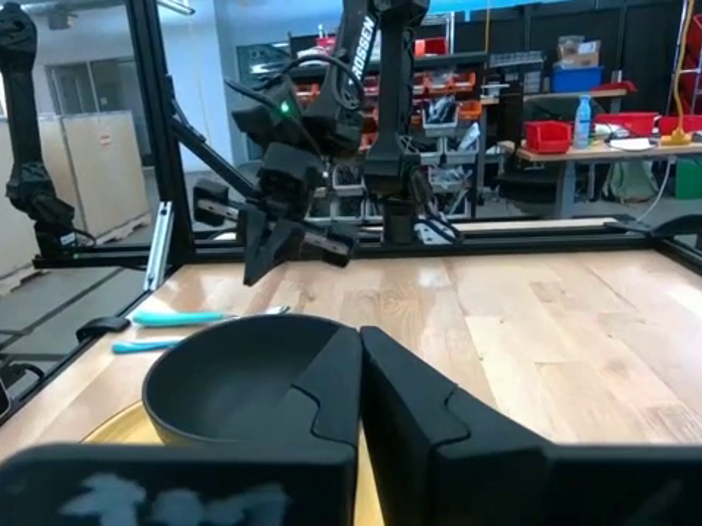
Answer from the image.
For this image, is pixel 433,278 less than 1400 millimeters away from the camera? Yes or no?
yes
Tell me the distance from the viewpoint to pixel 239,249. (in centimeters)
approximately 78.3 centimeters
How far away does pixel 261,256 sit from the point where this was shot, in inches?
approximately 18.5 inches
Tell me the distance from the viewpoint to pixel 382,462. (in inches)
approximately 3.2 inches
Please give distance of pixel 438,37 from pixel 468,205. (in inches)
approximately 79.1 inches
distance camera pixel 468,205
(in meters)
approximately 2.687 meters
